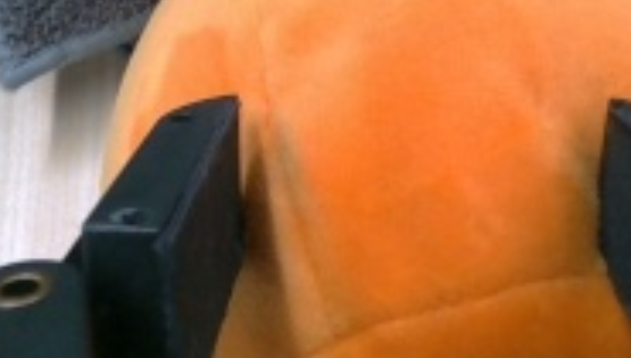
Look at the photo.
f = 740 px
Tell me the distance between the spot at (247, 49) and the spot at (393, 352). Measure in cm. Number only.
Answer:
4.8
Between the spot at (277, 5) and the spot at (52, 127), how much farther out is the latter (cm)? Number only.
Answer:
10.9
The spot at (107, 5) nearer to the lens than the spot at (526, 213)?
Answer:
No
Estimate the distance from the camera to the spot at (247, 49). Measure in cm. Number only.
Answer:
10.9
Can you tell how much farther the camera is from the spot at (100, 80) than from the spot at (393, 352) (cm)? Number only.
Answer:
13.9
